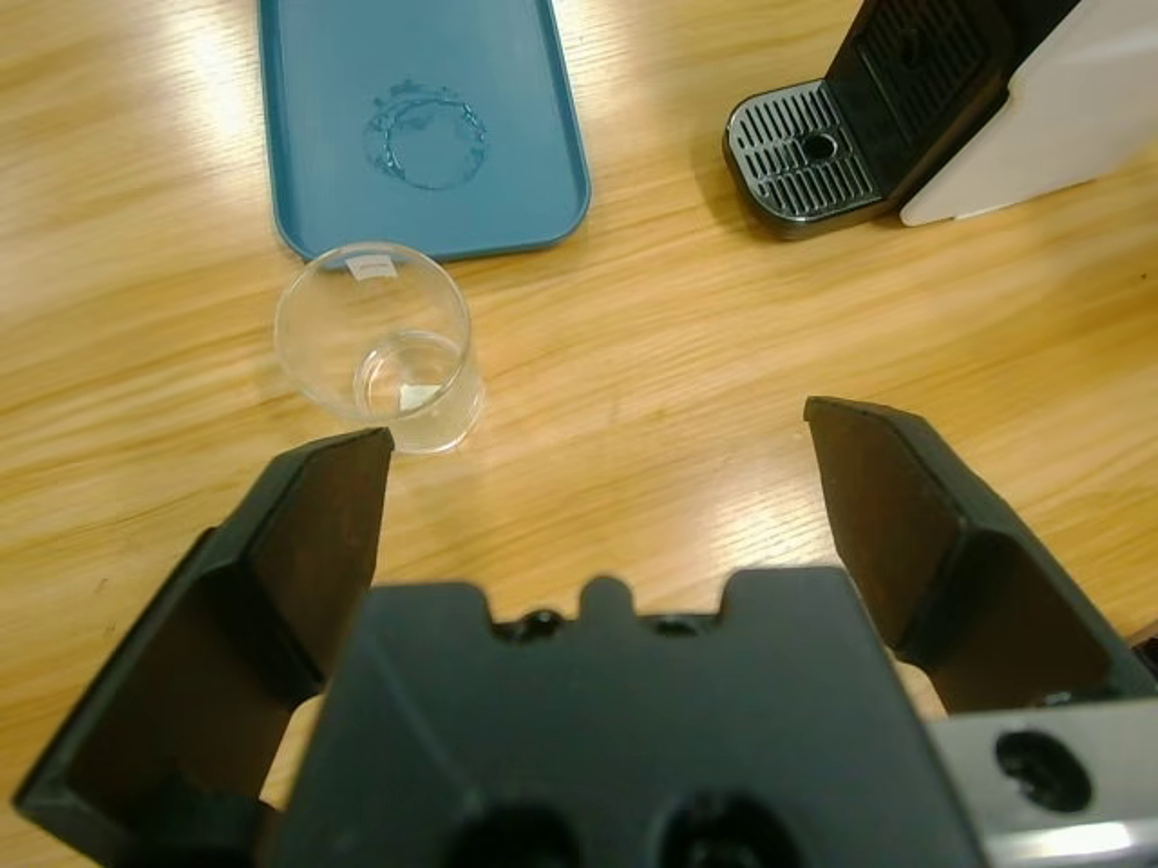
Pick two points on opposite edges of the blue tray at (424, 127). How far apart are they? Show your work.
Physical span ≈ 17.2 cm
Opposite edges: (268, 129), (578, 129)
Span in pixels = 578 − 268 = 310 px
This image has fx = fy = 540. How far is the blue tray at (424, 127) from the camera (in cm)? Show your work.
Depth = focal length × physical span / span in pixels = 540 × 17.2 / 310 = 30.0 cm
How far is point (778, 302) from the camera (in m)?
0.31
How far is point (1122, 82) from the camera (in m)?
0.23
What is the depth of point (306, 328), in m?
0.22
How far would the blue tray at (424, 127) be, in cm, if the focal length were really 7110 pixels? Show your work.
Depth = focal length × physical span / span in pixels = 7110 × 17.2 / 310 = 394.5 cm
